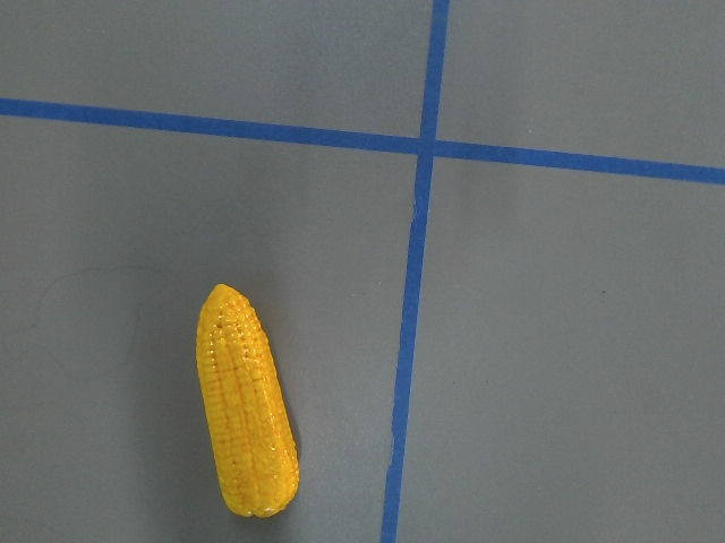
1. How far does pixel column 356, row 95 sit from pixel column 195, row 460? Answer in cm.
25.0 cm
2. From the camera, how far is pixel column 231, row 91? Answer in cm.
31.6 cm
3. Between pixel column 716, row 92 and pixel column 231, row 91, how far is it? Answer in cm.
30.3 cm
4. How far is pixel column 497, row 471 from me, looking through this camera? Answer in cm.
33.9 cm
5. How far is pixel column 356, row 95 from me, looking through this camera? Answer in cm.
31.9 cm
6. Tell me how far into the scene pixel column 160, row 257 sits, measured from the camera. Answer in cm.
32.1 cm
